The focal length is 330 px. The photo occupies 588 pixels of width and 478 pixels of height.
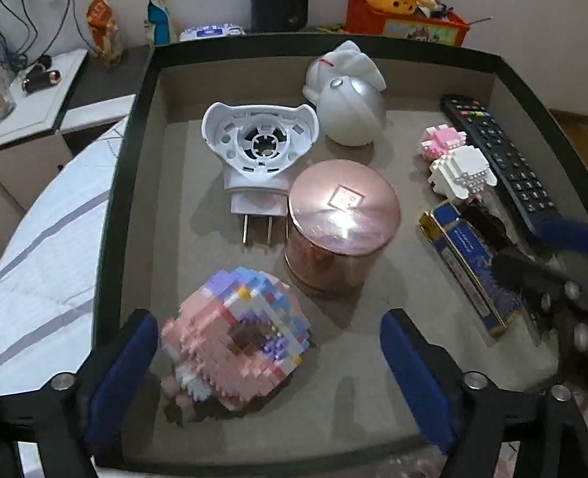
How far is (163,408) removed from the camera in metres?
0.132

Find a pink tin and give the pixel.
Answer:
[341,228]

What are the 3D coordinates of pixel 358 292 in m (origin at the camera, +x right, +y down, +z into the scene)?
(0.033, 0.027, 0.168)

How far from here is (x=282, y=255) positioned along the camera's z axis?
0.175 m

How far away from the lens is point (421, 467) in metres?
0.127

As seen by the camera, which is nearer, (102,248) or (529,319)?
(102,248)

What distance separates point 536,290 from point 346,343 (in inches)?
3.66

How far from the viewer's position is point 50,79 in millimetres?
646

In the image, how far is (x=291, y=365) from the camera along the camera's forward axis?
13.2cm

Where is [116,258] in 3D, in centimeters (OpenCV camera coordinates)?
(-7.1, 0.8, 12.0)

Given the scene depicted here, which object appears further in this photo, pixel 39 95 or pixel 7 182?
pixel 7 182

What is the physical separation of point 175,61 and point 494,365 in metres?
0.273

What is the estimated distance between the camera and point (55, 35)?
2.239 feet

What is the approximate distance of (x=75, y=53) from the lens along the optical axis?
0.750 m

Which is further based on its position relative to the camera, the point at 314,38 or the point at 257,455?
the point at 314,38

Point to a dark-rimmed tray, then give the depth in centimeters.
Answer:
[382, 56], 21.3 centimeters

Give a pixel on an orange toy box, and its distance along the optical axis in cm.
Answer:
(403, 18), 70.7 cm

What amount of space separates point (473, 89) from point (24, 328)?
1.232 feet

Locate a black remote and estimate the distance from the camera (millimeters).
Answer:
[503, 158], 204 millimeters

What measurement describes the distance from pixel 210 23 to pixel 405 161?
0.927 meters

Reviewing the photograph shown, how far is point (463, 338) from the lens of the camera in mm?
157
